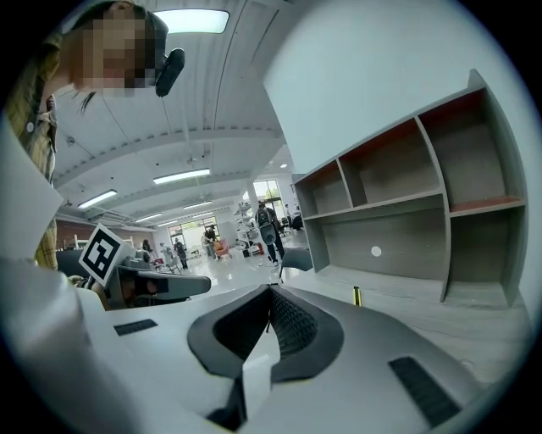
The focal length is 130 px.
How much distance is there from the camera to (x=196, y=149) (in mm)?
2181

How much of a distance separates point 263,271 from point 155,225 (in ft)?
12.815

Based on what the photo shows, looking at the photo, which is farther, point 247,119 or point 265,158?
point 265,158

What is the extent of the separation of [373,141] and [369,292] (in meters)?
0.558

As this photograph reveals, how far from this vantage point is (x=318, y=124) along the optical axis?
58.8 centimetres

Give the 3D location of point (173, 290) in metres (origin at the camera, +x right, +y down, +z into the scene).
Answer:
(-0.135, 0.097, 0.135)

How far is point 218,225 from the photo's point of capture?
13.519ft

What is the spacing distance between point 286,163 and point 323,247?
3673 mm

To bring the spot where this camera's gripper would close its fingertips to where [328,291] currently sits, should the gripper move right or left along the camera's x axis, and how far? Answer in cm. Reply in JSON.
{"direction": "right", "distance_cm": 26.1}

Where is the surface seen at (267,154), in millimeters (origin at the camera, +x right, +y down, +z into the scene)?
(-120, -1627, 3016)

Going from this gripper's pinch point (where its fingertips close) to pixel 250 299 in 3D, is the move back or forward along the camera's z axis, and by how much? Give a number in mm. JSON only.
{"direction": "back", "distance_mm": 23}

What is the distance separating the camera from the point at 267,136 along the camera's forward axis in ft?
7.730

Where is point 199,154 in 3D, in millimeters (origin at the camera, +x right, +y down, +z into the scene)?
(-1555, -1387, 2360)

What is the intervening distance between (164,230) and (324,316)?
16.595 feet

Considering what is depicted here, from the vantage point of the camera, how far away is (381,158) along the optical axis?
0.388 m

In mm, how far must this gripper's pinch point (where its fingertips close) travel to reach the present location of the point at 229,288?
2679

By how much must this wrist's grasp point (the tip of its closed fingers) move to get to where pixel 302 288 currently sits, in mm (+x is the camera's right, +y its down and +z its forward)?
(162, 296, 483)

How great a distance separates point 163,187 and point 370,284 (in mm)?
4416

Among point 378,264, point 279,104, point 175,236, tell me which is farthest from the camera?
point 175,236

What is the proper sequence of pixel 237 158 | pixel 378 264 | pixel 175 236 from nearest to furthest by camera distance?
pixel 378 264
pixel 237 158
pixel 175 236

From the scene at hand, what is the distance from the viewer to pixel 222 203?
4198mm

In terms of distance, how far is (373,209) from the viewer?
0.462 metres

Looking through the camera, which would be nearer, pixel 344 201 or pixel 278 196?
pixel 344 201

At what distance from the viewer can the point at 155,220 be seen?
135.92 inches

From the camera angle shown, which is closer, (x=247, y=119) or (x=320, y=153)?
(x=320, y=153)

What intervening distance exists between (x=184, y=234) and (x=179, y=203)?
106.2 cm

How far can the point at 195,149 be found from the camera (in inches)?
84.98
